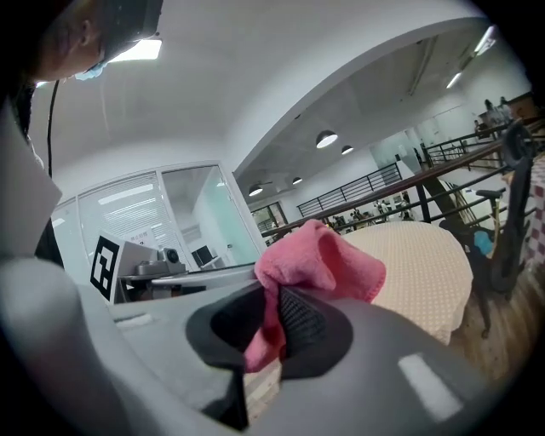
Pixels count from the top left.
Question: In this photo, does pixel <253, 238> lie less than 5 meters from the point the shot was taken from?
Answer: yes

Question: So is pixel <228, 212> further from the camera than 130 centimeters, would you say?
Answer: yes

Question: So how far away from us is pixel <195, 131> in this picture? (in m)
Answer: 1.976 meters

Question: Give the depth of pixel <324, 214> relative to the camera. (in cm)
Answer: 153.9 centimeters

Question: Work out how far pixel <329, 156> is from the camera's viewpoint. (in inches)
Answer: 250.3 inches

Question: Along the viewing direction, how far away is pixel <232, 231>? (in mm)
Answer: 2381 millimeters

